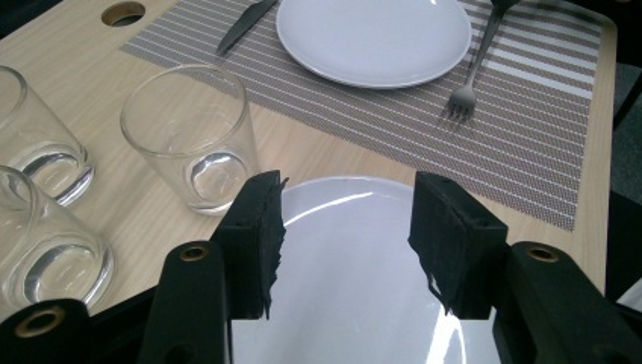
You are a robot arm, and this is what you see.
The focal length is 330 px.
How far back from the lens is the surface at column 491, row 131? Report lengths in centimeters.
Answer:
That's 29.0 centimeters.
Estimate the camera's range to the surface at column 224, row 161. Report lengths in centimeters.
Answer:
The depth is 19.8 centimeters.
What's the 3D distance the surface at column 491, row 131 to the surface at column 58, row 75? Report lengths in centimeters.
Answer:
approx 42.2 centimeters
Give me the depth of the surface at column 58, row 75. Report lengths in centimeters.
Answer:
The depth is 32.8 centimeters.
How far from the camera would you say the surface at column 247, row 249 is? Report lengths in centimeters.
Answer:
About 7.4 centimeters from the camera.
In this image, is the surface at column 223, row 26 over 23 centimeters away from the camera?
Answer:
yep
